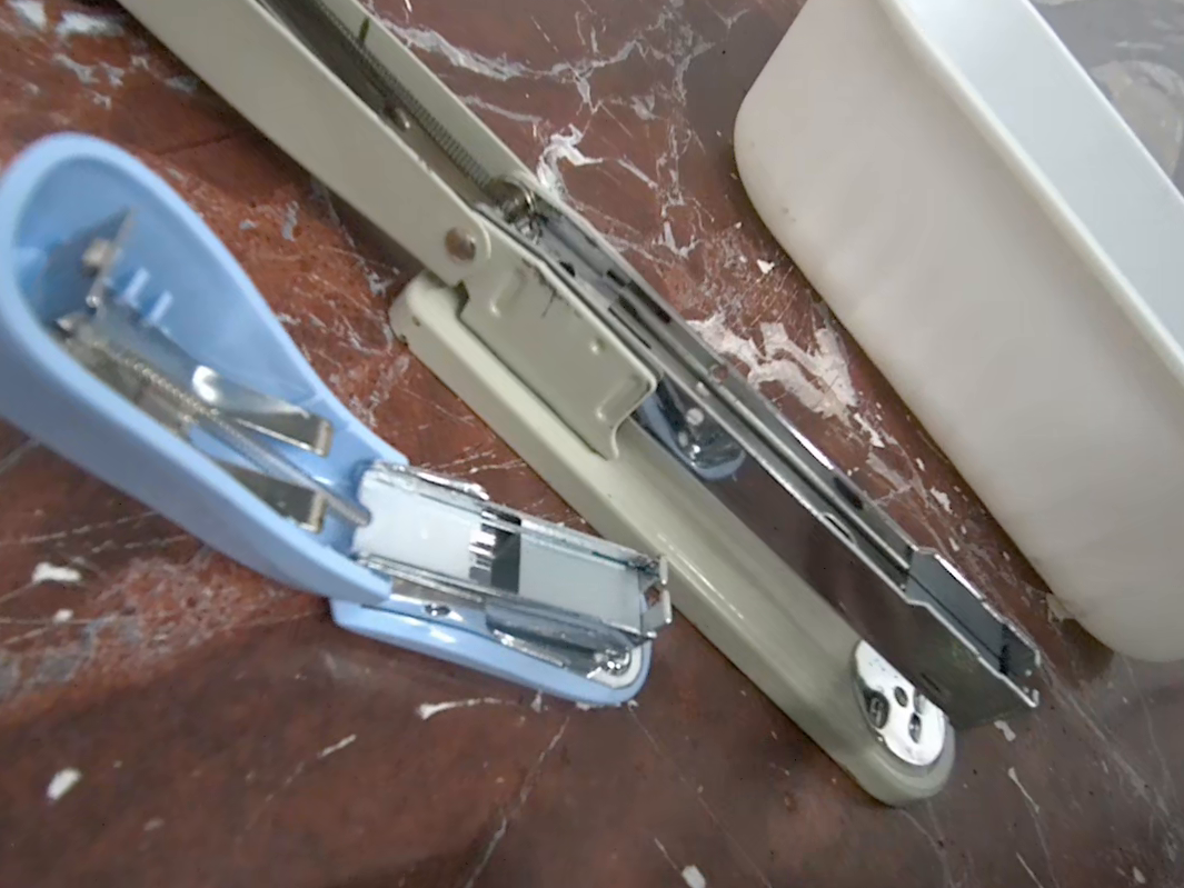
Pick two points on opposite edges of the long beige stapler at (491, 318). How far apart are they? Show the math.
Real span ≈ 3.9 cm
Edge pixels: (438, 375), (584, 221)
Span in pixels = √((584 - 438)² + (375 - 221)²) = 212 px
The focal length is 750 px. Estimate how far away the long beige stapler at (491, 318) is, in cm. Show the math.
Depth = focal length · real span / span in pixels = 750 · 3.9 / 212 = 13.8 cm
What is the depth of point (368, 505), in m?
0.110
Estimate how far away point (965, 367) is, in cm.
21.9
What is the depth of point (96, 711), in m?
0.096
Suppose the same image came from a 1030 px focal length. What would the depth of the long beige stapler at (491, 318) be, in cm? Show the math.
Depth = focal length · real span / span in pixels = 1030 · 3.9 / 212 = 18.9 cm
